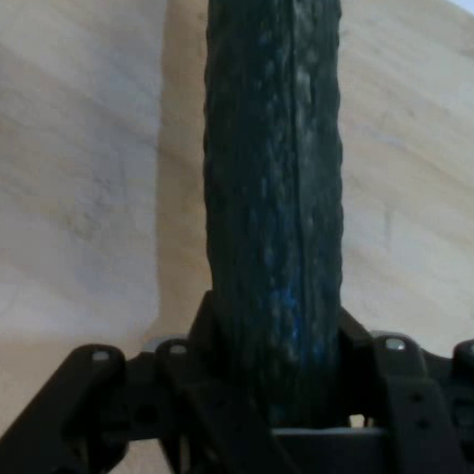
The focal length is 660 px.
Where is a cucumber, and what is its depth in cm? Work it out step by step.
Pixel: (273, 150)
Edges: (204, 189), (340, 189)
Size in the image = 340 − 204 = 136 px
Actual size ≈ 3.1 cm
Depth = focal length × actual size / size in the image = 660 × 3.1 / 136 = 15.0 cm
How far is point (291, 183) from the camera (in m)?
0.142
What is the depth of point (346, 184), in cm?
24.4
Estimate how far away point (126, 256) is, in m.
0.235
